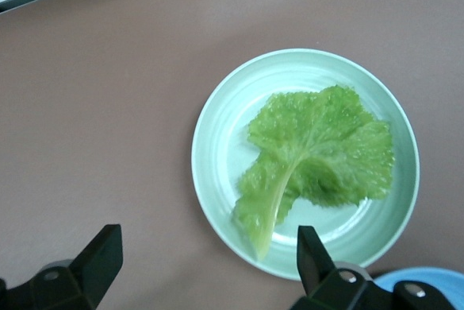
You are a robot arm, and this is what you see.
Which way should the lettuce located at (327,153) slide to get farther from the centre of the photo, right or left?

right

When adding a border on one side to centre the lettuce located at (327,153), which side gets the border, right or left?

right

